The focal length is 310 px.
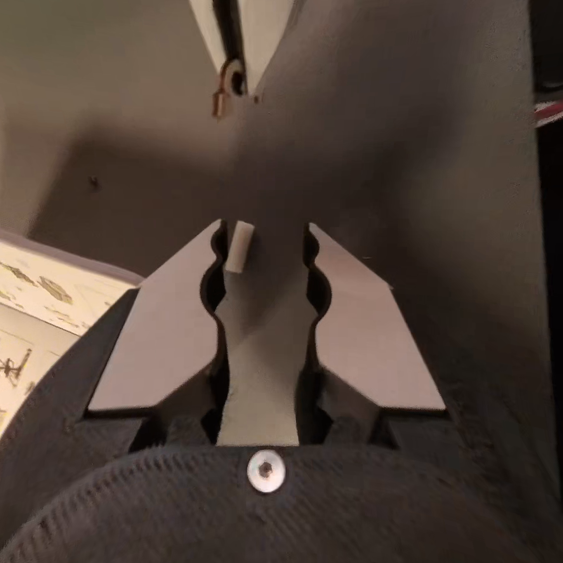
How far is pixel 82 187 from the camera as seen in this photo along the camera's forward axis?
0.622 ft

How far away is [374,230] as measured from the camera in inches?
6.24

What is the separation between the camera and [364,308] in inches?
3.53

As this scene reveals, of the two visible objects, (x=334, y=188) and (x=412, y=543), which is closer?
(x=412, y=543)

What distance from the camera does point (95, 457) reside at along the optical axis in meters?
0.057

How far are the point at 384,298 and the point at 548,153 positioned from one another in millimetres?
295

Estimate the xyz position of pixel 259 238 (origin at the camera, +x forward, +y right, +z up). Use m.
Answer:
(0.171, -0.013, 0.025)

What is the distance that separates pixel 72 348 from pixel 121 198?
0.456ft

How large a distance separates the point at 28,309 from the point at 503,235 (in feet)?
0.873

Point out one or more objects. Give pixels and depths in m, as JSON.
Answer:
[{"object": "small white cylinder", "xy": [239, 248], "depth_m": 0.166}, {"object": "open instruction booklet", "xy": [10, 272], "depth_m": 0.148}, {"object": "grey table", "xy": [401, 127], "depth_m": 0.152}]

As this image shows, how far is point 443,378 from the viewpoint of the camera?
0.238 feet

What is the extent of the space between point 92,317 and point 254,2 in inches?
5.93

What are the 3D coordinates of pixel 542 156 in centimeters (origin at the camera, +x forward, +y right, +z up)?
(27.3, 22.6, 11.2)

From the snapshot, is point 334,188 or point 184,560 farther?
point 334,188

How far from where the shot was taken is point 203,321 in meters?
0.083

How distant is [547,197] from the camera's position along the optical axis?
24.3cm

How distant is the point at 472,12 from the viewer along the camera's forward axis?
14.1cm

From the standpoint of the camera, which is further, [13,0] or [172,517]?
[13,0]
